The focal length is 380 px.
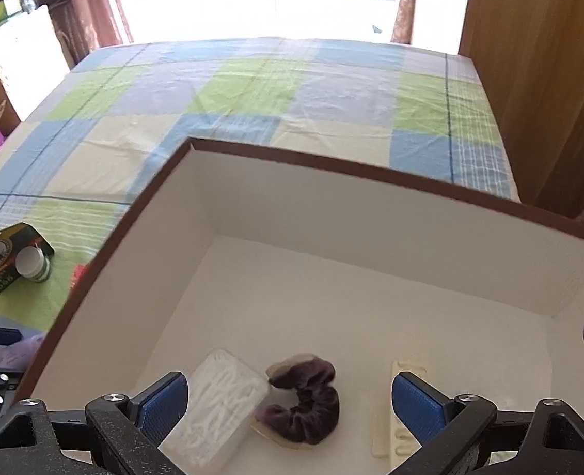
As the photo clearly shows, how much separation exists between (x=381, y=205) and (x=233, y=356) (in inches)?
5.93

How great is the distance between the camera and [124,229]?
236 mm

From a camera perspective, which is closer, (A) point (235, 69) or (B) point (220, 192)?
(B) point (220, 192)

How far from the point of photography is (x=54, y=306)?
0.328 metres

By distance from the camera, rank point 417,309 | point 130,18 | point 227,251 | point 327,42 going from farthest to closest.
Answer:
point 130,18
point 327,42
point 227,251
point 417,309

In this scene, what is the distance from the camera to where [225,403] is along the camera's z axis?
243mm

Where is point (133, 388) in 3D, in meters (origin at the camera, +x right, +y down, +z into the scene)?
(-0.126, 0.117, 0.271)

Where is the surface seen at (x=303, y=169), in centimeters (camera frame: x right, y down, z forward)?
(0.8, -4.8, 26.9)

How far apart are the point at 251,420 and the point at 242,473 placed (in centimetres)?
4.3

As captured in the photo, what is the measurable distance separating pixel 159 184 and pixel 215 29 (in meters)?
1.789

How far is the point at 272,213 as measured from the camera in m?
0.318

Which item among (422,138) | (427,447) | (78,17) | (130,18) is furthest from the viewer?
(130,18)

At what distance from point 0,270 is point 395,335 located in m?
0.390

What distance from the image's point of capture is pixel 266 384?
0.813ft

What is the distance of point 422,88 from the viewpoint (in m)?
0.532

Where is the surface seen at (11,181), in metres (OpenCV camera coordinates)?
(-0.416, -0.098, 0.463)

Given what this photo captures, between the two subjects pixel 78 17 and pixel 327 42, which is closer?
pixel 327 42

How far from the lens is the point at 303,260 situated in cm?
34.2

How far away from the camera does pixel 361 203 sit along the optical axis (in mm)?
275

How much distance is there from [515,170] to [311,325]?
737 mm

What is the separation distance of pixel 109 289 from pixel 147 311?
0.055 metres

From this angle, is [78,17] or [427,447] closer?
[427,447]

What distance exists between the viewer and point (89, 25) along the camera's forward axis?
4.299 ft
